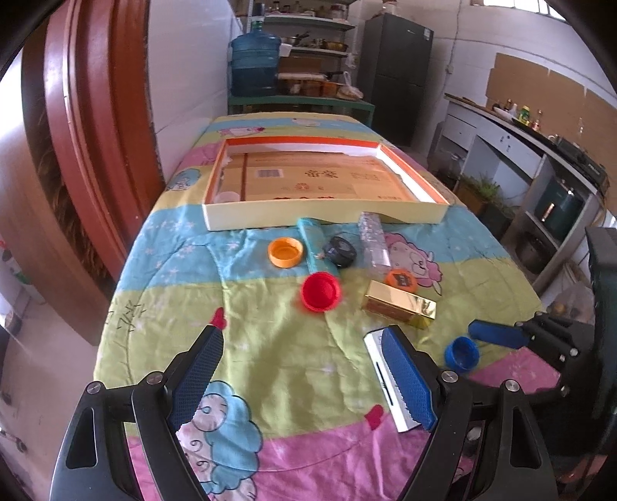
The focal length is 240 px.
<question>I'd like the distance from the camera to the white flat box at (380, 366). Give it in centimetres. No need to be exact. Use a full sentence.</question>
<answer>The white flat box at (380, 366) is at a depth of 15 cm.</answer>
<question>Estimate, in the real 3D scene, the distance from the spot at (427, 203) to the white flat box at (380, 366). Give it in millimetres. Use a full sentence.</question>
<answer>The white flat box at (380, 366) lies at a distance from the spot at (427, 203) of about 209 mm.</answer>
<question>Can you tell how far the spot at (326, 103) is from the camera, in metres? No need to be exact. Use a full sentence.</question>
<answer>Looking through the camera, the spot at (326, 103) is about 1.08 m away.</answer>
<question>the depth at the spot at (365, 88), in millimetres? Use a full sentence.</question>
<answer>Seen from the camera, the spot at (365, 88) lies at a depth of 1805 mm.</answer>
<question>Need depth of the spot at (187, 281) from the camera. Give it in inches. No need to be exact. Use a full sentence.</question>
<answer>The spot at (187, 281) lies at roughly 7 in from the camera.</answer>
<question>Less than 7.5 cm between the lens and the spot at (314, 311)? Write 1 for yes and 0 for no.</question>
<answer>0</answer>
